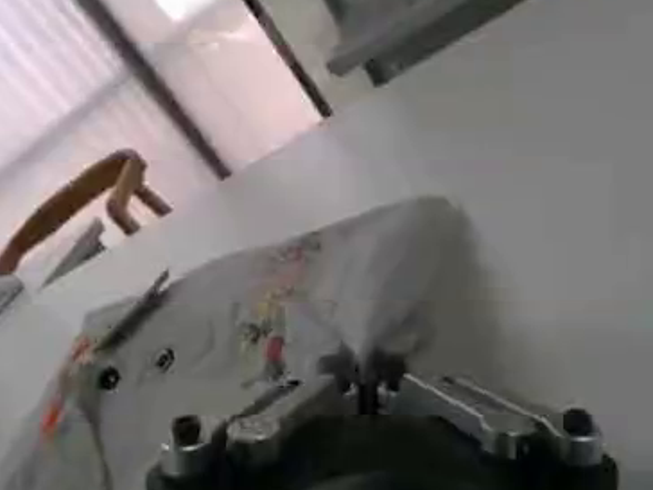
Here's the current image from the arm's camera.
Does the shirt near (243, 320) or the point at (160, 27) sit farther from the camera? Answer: point at (160, 27)
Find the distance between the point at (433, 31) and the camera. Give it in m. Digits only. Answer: 1.37
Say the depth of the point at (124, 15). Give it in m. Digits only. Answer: 1.79
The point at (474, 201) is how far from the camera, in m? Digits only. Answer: 0.33
